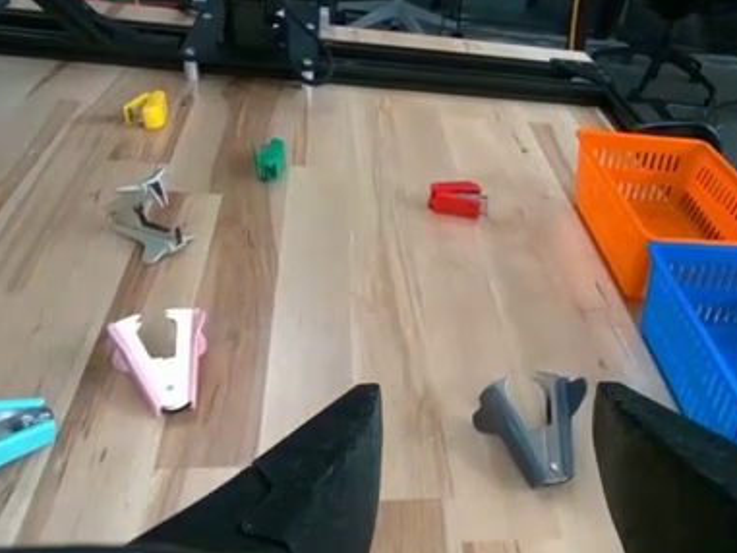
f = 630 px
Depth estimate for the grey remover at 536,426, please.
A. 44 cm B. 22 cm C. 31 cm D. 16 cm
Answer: C
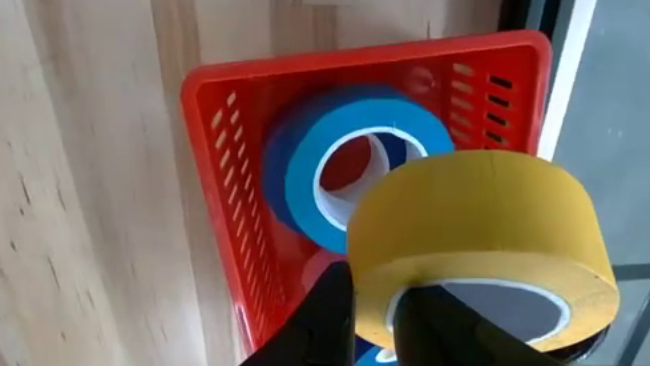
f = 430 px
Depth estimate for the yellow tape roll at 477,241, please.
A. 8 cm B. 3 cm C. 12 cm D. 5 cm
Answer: A
